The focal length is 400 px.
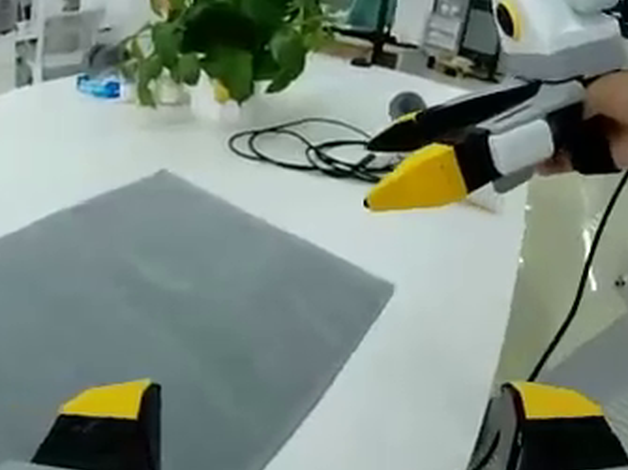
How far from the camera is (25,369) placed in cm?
22.2

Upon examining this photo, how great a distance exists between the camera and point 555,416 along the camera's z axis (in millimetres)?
81

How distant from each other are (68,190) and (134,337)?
0.271m

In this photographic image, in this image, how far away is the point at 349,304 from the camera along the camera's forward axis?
346 millimetres

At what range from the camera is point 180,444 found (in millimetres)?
212

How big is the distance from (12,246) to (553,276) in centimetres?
219.7

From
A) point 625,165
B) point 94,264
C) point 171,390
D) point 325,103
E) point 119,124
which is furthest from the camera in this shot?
point 325,103

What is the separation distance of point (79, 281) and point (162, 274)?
0.079 m

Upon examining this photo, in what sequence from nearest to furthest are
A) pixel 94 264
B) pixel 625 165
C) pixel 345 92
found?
pixel 625 165, pixel 94 264, pixel 345 92

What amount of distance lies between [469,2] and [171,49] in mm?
5899

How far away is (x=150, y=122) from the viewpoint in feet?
2.174

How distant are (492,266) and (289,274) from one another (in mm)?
232

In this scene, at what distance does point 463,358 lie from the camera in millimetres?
303

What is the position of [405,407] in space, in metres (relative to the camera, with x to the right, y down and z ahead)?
(0.063, 0.124, 0.259)

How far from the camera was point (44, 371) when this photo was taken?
226mm

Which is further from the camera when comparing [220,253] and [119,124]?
[119,124]

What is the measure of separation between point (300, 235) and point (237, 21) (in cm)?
37.2

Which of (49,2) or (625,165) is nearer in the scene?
(625,165)

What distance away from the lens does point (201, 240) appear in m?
0.393

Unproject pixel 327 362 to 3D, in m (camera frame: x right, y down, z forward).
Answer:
(0.009, 0.096, 0.288)

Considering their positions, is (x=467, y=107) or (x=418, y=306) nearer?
(x=467, y=107)

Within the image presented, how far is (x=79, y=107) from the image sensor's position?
2.306 ft

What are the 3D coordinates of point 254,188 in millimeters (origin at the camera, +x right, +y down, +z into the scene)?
(-78, -59, 505)
